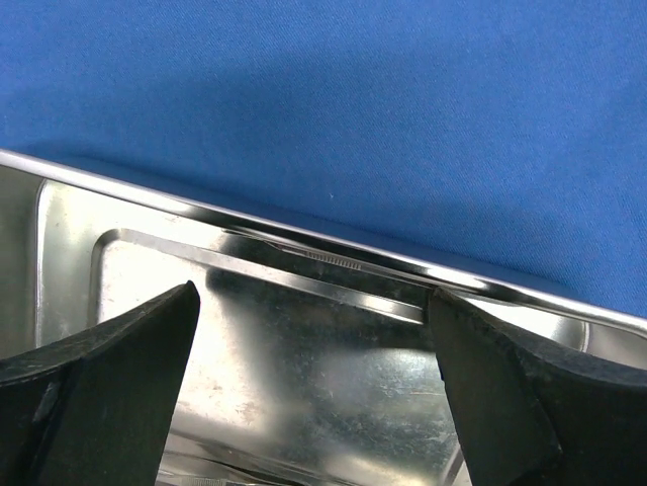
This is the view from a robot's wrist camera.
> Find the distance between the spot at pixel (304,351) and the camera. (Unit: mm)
163 millimetres
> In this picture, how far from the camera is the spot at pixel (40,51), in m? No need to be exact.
0.14 metres
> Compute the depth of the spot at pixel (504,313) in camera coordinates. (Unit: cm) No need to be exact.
14 centimetres
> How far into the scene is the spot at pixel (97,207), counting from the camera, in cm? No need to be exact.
16 centimetres
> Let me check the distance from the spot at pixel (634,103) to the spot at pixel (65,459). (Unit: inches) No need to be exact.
7 inches
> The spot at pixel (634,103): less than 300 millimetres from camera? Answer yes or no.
yes
